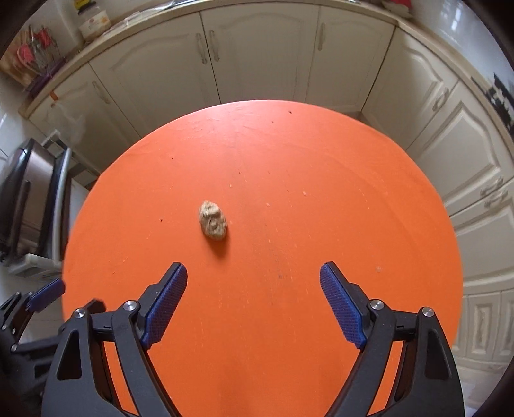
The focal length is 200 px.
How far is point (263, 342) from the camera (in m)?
0.149
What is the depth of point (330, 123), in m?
0.226
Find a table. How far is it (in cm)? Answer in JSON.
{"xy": [321, 179], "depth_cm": 19.9}
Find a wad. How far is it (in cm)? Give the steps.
Location: (213, 221)
Endpoints: (206, 200), (218, 240)
Span in the image = sqrt((218 - 206)^2 + (240 - 200)^2) = 42 px
Physical span: about 3.8 cm
Distance from the camera = focal length * physical span / span in the image = 200 * 3.8 / 42 = 18.1 cm
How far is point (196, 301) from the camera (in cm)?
16.5
